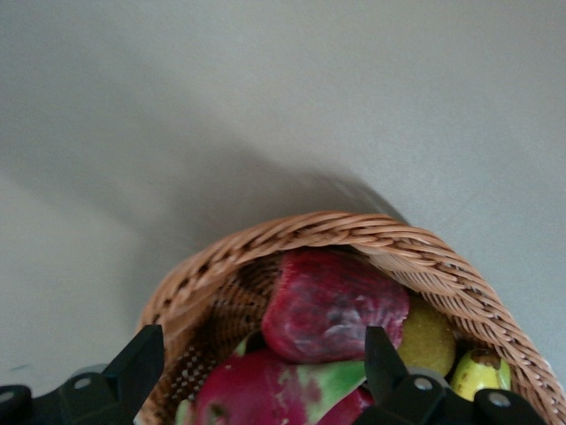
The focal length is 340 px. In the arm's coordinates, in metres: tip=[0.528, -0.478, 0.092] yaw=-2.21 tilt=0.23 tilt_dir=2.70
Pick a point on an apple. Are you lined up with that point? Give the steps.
Apple: at (332, 306)
Going straight down, the gripper lands at: (264, 310)
Gap right in the picture ≈ 0.036 m
Gap up in the picture ≈ 0.007 m
Picture right, in the arm's axes = (cos(yaw), sin(yaw)) = (cos(-2.21), sin(-2.21)) = (-0.597, -0.803)
Picture up, in the arm's axes = (-sin(yaw), cos(yaw)) = (0.803, -0.597)
Move = gap right * picture right + gap up * picture up = 0.036 * (-0.597, -0.803) + 0.007 * (0.803, -0.597) = (-0.016, -0.033) m
Target = tip + move = (0.528, -0.478) + (-0.016, -0.033) = (0.512, -0.511) m
Distance to move = sqrt((-0.016)^2 + (-0.033)^2) = 0.037 m
Lined up (within 0.02 m)? 0.037 >= 0.02, so no
